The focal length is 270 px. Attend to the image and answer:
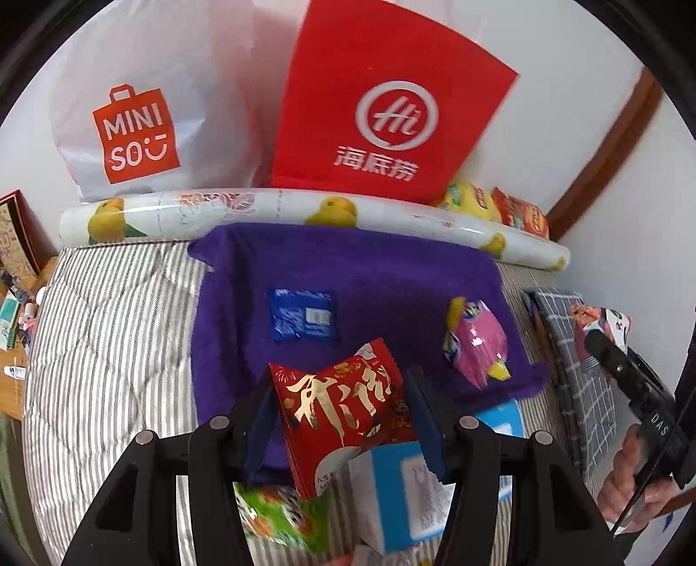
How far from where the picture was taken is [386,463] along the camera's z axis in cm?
14.7

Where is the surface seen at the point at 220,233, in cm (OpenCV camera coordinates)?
(-11.4, -6.4, 22.5)

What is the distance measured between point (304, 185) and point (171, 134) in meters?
0.16

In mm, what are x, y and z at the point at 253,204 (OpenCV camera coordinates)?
(-85, -93, 231)

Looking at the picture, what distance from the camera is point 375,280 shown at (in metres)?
0.29

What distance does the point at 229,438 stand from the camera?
0.231ft

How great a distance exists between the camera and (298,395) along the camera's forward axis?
0.323ft

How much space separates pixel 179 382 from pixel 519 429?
30.0 cm

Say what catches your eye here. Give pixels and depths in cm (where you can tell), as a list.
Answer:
- green packet [279,517]: 12.1 cm
- white plastic bag [143,109]
- small blue packet [302,320]: 22.6 cm
- duck-print roll [304,213]: 25.1 cm
- red paper bag [387,109]: 20.9 cm
- purple cloth [369,278]: 29.1 cm

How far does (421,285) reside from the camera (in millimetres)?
309

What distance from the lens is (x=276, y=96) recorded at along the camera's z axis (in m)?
0.26

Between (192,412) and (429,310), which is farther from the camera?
(429,310)

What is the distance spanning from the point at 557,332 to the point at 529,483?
0.37 metres

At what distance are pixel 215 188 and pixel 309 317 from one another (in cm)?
15.7

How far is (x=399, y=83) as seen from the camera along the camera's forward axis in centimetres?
18.2

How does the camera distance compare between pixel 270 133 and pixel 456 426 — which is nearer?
pixel 456 426

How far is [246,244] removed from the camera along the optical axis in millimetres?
243

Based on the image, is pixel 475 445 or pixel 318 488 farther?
pixel 318 488
